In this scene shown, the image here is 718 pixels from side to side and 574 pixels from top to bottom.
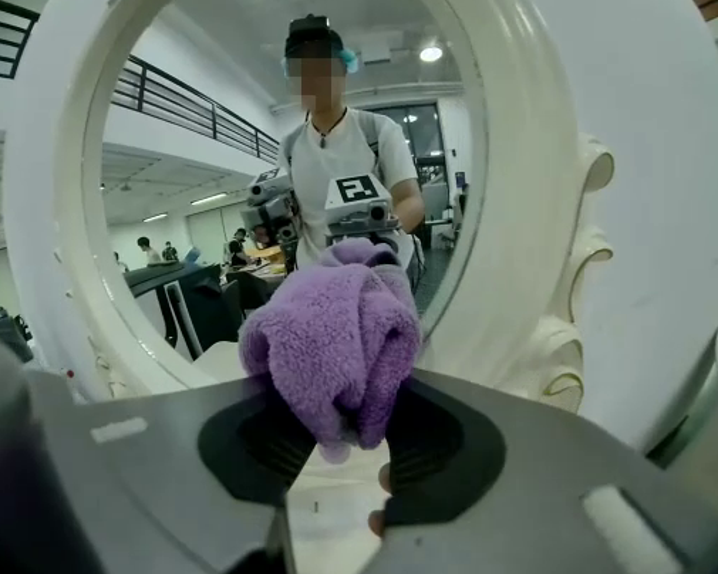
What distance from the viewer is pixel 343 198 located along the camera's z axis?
27.3 cm

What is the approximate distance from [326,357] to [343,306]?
20 mm

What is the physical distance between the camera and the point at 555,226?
10.0 cm

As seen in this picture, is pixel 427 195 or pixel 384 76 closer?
pixel 384 76

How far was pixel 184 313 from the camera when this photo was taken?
0.734m

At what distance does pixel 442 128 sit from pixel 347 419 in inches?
260.28

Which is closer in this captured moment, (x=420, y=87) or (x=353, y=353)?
(x=353, y=353)

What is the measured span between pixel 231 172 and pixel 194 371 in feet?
13.997

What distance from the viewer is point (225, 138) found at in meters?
2.883

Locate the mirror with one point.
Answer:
[512, 161]

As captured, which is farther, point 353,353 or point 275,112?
point 275,112

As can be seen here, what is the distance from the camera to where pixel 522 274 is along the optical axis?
11.8cm

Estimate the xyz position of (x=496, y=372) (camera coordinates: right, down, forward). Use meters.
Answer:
(0.101, 0.066, 0.141)

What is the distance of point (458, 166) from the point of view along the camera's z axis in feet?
16.361

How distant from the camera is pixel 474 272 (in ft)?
0.445

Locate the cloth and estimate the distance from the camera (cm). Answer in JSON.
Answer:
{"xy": [337, 330], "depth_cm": 7.7}

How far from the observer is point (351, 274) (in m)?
0.096

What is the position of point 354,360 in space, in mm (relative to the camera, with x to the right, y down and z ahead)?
(-1, 26, 76)

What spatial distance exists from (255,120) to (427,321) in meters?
5.517
